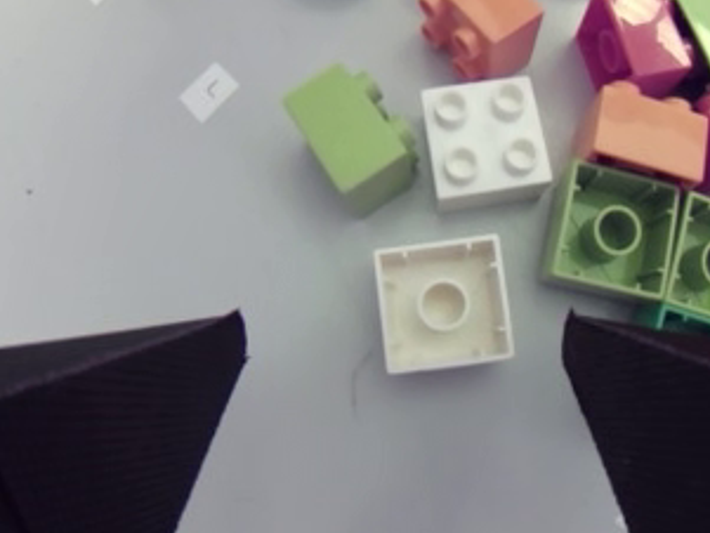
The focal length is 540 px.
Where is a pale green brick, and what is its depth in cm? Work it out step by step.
Pixel: (350, 135)
Edges: (317, 160), (388, 113)
Size in the image = sqrt((388 - 317)^2 + (160 - 113)^2) = 85 px
True size: about 2.1 cm
Distance from the camera = focal length * true size / size in the image = 540 * 2.1 / 85 = 13.3 cm
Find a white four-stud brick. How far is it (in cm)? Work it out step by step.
Pixel: (487, 140)
Edges: (478, 83), (496, 202)
Size in the image = sqrt((496 - 478)^2 + (202 - 83)^2) = 120 px
True size: about 3.3 cm
Distance from the camera = focal length * true size / size in the image = 540 * 3.3 / 120 = 14.8 cm
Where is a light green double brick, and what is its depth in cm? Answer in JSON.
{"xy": [661, 241], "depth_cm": 13.0}
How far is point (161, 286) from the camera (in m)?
0.158
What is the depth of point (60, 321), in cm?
15.7
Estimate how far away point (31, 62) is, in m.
0.186
